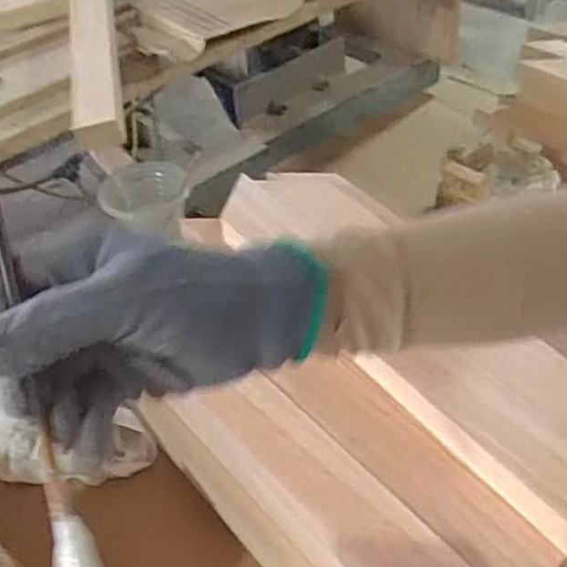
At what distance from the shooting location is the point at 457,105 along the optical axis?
1239 mm

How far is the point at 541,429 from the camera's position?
0.414 m

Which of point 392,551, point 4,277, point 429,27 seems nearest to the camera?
point 4,277

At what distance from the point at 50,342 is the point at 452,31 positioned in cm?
119.1

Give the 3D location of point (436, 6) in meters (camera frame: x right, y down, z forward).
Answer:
(0.267, -0.482, 1.180)

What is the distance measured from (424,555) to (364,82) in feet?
3.185

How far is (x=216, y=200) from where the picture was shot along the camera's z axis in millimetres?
1064

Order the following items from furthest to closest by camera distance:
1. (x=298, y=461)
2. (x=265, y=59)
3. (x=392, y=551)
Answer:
(x=265, y=59) > (x=298, y=461) > (x=392, y=551)

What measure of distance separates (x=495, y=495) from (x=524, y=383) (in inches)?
2.96

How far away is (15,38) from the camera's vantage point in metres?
0.973

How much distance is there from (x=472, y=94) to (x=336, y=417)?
975mm

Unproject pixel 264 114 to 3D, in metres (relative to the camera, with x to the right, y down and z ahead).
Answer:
(-0.032, -0.282, 1.118)

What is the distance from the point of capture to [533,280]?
0.332 m

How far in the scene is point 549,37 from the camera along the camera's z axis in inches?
40.53

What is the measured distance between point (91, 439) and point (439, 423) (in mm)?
257

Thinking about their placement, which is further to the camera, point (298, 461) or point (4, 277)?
point (298, 461)

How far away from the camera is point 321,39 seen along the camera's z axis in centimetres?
118.7

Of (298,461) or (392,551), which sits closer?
(392,551)

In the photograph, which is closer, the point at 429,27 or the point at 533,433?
the point at 533,433

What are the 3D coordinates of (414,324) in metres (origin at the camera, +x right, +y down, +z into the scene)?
(0.063, 0.020, 0.317)

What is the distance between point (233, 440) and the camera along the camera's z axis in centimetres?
46.0

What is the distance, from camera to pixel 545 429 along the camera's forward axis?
1.356 feet

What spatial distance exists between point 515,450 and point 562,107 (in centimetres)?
67.1
